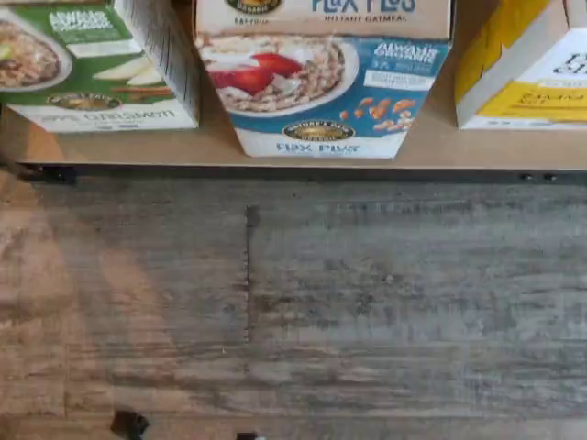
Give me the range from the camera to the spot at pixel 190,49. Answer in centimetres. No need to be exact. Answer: 43 cm
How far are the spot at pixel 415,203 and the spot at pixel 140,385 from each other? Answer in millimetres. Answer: 318 mm
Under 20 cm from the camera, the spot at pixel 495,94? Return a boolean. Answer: false
